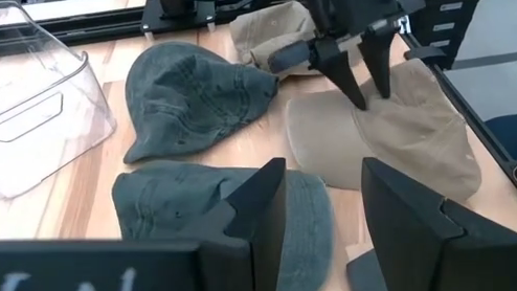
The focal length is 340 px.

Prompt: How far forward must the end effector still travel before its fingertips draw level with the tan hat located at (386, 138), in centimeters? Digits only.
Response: 23

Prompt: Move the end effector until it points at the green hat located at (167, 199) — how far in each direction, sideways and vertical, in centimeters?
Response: left by 12, down by 12

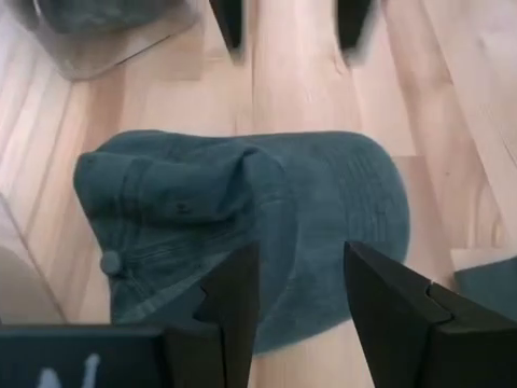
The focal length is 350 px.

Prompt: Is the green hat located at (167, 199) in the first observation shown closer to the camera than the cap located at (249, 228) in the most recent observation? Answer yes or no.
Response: No.

